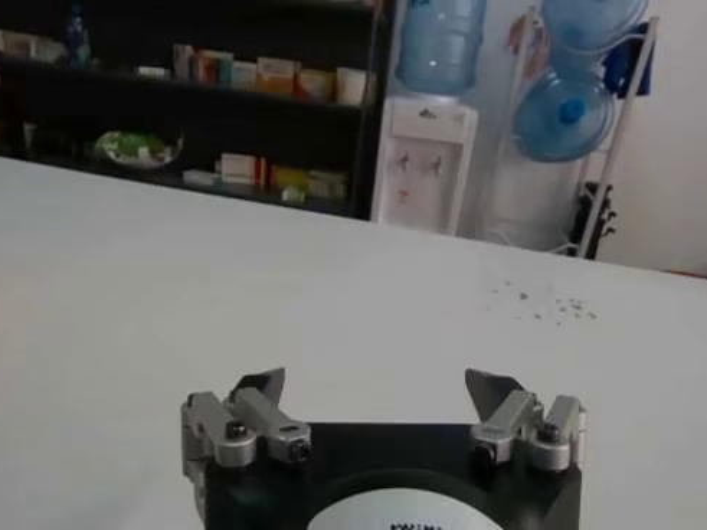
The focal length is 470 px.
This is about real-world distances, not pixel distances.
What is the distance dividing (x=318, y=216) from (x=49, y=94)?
202.9cm

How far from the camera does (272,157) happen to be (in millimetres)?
1963

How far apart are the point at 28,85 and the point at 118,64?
47.3 centimetres

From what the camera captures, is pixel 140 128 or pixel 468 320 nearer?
pixel 468 320

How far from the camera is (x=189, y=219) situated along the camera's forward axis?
61.7 cm

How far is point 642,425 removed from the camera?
33.9cm

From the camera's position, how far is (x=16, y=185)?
671 mm

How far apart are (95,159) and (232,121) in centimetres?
58.1

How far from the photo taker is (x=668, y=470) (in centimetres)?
30.2

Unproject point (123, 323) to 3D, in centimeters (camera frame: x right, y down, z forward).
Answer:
(-19.2, 4.8, 39.1)

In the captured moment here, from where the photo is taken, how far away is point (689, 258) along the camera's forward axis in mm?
1836

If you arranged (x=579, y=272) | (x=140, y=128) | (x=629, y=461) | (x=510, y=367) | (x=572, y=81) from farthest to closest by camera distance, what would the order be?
(x=140, y=128) → (x=572, y=81) → (x=579, y=272) → (x=510, y=367) → (x=629, y=461)

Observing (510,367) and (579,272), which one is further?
(579,272)

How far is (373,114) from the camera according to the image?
1.697 meters

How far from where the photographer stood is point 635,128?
169.8cm

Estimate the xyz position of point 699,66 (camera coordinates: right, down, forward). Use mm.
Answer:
(1172, -671, 1586)

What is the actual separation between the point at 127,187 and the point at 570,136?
3.892ft

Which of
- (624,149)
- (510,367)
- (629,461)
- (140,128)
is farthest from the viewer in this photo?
(140,128)

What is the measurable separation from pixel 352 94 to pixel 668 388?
1.432 metres

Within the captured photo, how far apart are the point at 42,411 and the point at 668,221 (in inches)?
81.77

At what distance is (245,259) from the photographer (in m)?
0.524

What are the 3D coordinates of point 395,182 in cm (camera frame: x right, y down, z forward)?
(14.0, -27.7, 158.6)

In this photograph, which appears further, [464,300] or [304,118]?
[304,118]
